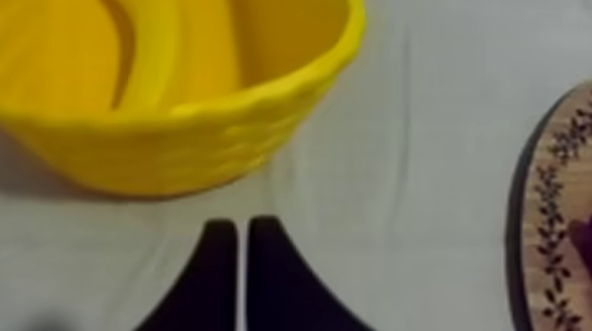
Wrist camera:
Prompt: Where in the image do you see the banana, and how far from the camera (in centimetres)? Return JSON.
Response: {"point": [150, 17], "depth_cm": 38.2}

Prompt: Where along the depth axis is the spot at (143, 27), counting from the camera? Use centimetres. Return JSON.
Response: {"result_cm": 37.8}

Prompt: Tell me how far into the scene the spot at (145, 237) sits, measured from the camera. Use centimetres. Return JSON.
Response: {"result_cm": 33.5}

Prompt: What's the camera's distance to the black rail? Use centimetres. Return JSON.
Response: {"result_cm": null}

